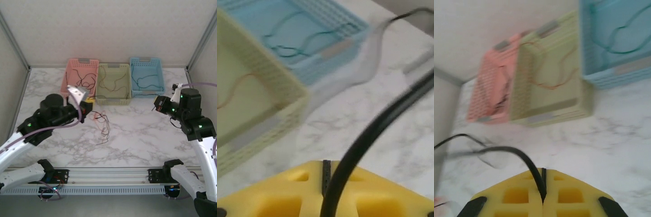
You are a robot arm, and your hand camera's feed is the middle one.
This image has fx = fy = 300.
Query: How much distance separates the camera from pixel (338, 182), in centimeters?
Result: 6.5
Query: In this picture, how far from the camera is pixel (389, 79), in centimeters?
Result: 61.9
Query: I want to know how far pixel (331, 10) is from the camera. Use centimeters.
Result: 64.1
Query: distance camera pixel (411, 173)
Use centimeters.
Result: 49.1
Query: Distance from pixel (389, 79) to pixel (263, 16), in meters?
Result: 0.325
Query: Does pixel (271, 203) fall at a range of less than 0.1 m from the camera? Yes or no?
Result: Yes.
